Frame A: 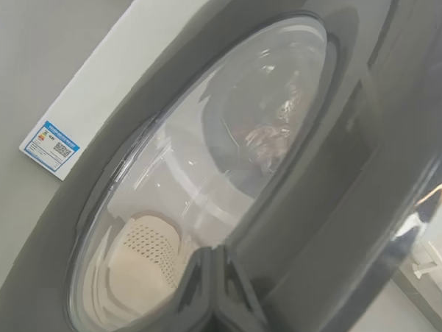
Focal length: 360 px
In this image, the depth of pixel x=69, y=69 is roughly 91.1 cm.
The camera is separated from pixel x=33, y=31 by 89.3 cm.
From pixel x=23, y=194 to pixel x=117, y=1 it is 72.4 cm.
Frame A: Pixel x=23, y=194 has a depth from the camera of 68.9 cm.
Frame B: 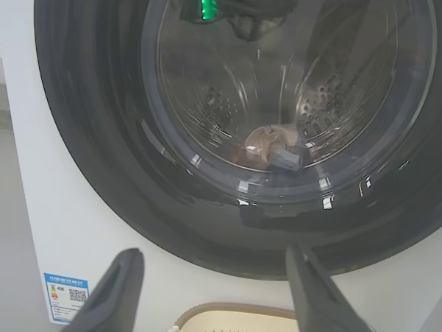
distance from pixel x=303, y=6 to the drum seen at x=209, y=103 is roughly 13.6 cm
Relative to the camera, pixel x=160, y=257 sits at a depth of 50.7 cm.
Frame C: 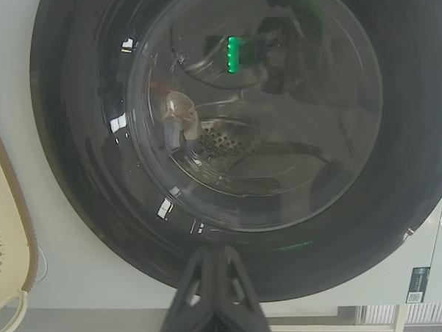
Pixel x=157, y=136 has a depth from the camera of 47.0 cm.
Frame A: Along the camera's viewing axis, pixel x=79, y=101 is 59.9 cm out.
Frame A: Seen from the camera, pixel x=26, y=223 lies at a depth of 66.4 cm.
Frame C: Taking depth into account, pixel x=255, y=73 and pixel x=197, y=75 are 6.8 cm apart.
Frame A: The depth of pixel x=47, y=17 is 94.5 cm.
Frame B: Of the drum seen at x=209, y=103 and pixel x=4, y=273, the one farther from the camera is pixel x=4, y=273.
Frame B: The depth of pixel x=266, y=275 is 44.7 cm.
